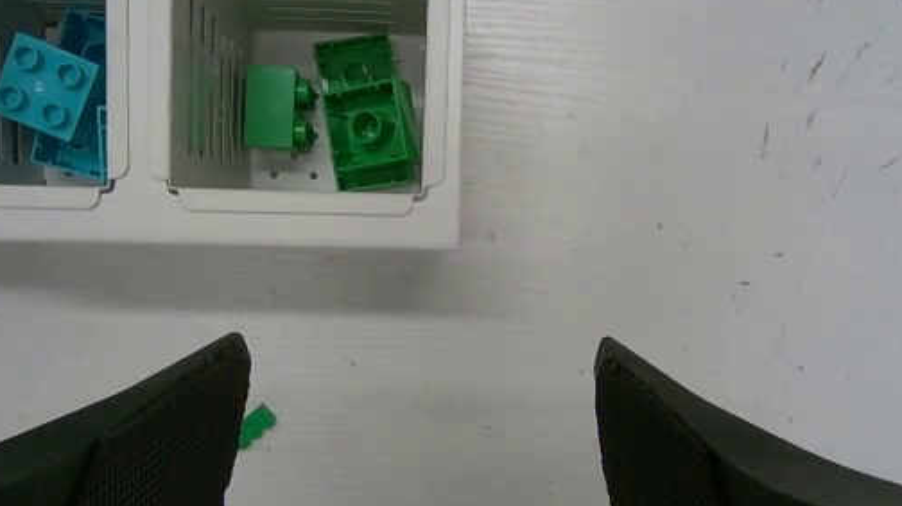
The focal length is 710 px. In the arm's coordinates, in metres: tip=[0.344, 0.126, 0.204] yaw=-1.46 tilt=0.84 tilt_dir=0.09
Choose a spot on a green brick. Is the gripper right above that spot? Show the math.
Green brick: at (278, 95)
Going straight down, the gripper lands at: (427, 290)
Gap right in the image ≈ -0.059 m
Gap up in the image ≈ 0.080 m
Image right, in the arm's axes = (cos(yaw), sin(yaw)) = (cos(-1.46), sin(-1.46)) = (0.111, -0.994)
Image up, in the arm's axes = (-sin(yaw), cos(yaw)) = (0.994, 0.111)
Move = gap right * image right + gap up * image up = -0.059 * (0.111, -0.994) + 0.080 * (0.994, 0.111) = (0.073, 0.068) m
Target = tip + move = (0.344, 0.126) + (0.073, 0.068) = (0.417, 0.194) m
Length of the move = sqrt(0.073^2 + 0.068^2) = 0.100 m
Lined up (within 0.02 m)? 0.100 >= 0.02, so no
